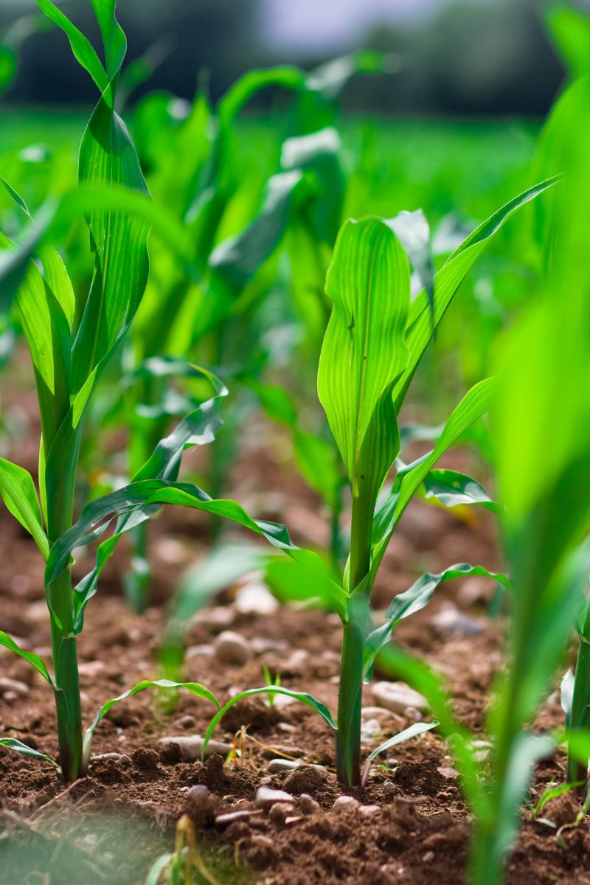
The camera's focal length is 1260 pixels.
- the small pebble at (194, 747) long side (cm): 3.8
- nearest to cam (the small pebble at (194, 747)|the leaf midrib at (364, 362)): leaf midrib
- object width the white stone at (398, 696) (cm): 1.9
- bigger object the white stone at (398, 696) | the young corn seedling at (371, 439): young corn seedling
